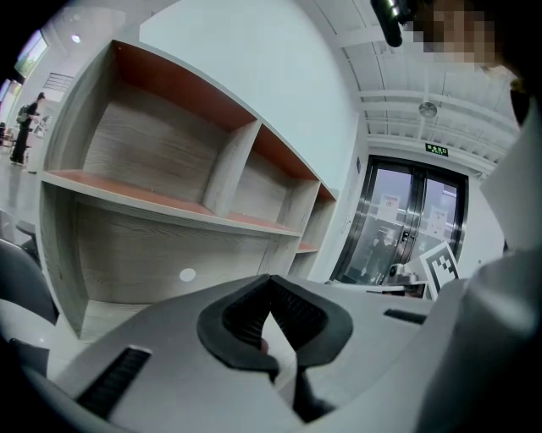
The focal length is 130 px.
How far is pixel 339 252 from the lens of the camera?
6.167 feet

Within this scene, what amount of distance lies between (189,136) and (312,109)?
583 mm

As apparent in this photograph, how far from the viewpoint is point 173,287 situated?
1.000 feet

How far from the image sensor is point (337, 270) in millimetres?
1983

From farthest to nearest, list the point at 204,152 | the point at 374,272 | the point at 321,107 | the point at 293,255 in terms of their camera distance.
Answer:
the point at 374,272
the point at 321,107
the point at 293,255
the point at 204,152

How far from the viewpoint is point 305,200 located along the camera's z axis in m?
0.467

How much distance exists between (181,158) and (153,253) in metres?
0.248

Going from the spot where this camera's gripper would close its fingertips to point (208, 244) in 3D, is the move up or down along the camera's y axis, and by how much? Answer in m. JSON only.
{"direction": "down", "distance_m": 0.037}

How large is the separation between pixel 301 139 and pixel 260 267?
1.953ft

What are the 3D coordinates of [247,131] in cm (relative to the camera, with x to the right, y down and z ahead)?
(-4.4, -16.7, 22.6)

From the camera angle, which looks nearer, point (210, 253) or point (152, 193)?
point (152, 193)

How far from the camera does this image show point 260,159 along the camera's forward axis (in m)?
0.397

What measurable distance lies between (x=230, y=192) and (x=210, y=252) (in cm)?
24.4

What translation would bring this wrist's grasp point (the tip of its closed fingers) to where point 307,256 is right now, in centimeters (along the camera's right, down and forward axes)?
(20.2, 18.0, 56.6)

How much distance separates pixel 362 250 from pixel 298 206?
207.1 cm

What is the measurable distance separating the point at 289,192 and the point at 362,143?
1.750m

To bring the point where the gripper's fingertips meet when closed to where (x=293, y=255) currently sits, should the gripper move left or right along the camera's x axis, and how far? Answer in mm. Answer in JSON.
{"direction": "right", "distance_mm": 78}

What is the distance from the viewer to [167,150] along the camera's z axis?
0.222 m

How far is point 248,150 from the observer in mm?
222

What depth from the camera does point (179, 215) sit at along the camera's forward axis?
0.568 ft

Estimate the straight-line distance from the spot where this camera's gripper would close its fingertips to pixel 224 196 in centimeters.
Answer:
16.9

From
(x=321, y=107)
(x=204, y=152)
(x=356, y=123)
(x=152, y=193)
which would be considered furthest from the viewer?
(x=356, y=123)

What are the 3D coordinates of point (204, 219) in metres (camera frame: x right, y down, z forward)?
(-0.111, 0.008, 0.203)

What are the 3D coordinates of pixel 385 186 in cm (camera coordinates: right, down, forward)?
(197.7, -48.7, 171.4)

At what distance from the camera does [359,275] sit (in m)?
1.777

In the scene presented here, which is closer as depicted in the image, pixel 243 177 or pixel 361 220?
pixel 243 177
